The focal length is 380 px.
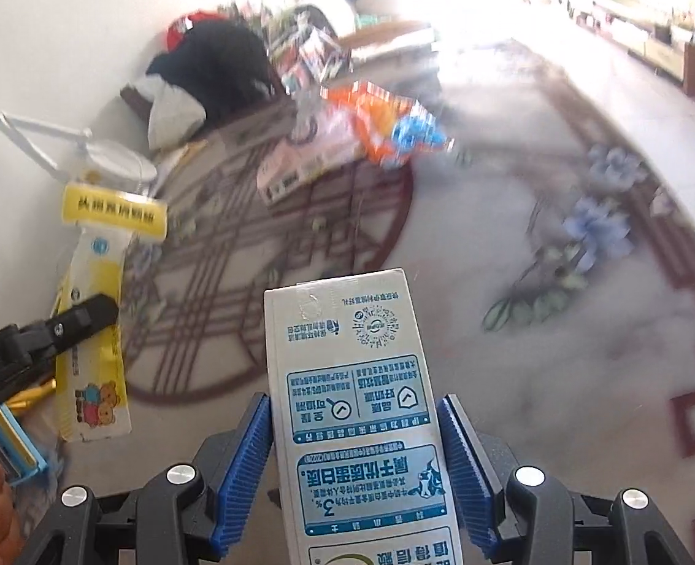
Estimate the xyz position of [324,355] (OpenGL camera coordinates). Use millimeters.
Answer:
(-7, -24, -121)

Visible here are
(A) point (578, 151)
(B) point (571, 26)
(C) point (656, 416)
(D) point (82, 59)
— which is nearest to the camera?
(C) point (656, 416)

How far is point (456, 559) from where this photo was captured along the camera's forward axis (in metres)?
0.085

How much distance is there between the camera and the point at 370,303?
0.130 metres

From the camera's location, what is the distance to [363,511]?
95 millimetres

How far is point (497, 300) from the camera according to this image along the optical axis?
9.39 inches

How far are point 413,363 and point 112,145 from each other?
74.9 cm

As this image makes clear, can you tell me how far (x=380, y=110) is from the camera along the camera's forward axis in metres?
0.360

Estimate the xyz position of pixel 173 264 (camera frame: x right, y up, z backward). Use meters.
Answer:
(-0.217, 0.025, -0.438)

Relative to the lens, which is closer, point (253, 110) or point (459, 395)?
point (459, 395)

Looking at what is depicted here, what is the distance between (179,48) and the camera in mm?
790

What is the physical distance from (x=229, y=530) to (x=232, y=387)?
22.0 cm

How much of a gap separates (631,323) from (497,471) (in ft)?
0.597

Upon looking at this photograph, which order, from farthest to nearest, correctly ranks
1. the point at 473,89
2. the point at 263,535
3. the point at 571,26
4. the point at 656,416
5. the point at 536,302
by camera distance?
the point at 571,26, the point at 473,89, the point at 536,302, the point at 263,535, the point at 656,416

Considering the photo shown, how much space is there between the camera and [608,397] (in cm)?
16.8

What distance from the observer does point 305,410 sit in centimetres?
11.3

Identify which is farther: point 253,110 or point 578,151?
point 253,110

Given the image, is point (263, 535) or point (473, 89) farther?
point (473, 89)

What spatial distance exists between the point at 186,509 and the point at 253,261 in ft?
1.041

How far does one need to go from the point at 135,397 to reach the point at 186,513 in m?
0.310

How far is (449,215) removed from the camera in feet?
1.008

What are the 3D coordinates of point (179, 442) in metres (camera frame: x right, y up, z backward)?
(-0.136, -0.125, -0.261)
